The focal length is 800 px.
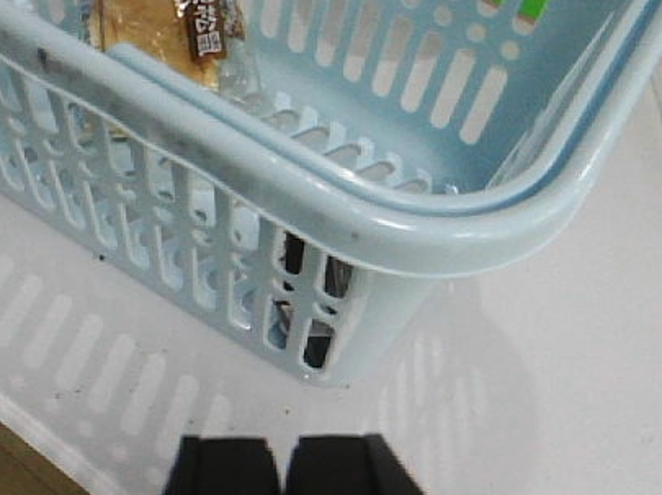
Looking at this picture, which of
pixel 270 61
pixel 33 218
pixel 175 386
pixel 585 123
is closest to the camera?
pixel 585 123

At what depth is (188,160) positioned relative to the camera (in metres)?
0.237

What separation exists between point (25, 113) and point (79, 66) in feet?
0.315

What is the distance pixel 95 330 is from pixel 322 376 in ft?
0.377

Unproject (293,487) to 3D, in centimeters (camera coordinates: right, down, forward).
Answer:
(-0.5, 3.0, 10.0)

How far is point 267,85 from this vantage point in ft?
1.602

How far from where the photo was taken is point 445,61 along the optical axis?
1.401ft

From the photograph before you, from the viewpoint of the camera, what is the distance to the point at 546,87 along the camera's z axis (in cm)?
39.2

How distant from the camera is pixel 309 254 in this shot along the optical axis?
28.5cm

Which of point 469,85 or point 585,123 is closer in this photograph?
point 585,123

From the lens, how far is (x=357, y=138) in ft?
1.560

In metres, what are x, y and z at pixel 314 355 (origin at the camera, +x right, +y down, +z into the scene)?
(-0.008, 0.050, 0.369)

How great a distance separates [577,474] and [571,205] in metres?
0.198

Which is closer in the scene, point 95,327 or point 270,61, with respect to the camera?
point 95,327

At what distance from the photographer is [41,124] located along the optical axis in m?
0.317

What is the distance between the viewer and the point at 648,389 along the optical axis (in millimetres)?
423

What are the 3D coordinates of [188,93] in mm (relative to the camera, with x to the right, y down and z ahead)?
(-41, -45, 234)

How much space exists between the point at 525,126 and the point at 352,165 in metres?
0.100

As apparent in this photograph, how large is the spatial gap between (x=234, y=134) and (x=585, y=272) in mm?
289

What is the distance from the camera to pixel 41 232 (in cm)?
41.3

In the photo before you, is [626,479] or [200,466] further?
[626,479]

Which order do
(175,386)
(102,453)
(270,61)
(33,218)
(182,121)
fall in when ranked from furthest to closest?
(270,61) > (33,218) > (175,386) > (102,453) > (182,121)

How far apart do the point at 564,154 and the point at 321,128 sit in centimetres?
24.7
